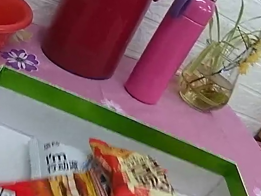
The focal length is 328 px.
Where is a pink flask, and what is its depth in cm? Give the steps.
Pixel: (170, 46)
Edge pixels: (153, 35), (187, 56)
Apparent span = sqrt((187 - 153)^2 + (56 - 35)^2) = 40 px
Real span: about 6.2 cm
Depth = focal length * real span / apparent span = 328 * 6.2 / 40 = 50.8 cm
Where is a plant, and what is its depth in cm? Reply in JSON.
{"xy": [209, 86], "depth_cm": 60.1}
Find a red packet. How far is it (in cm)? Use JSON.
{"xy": [141, 178], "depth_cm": 26.5}
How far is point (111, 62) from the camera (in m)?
0.523
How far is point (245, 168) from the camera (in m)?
0.545
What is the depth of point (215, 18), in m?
0.648
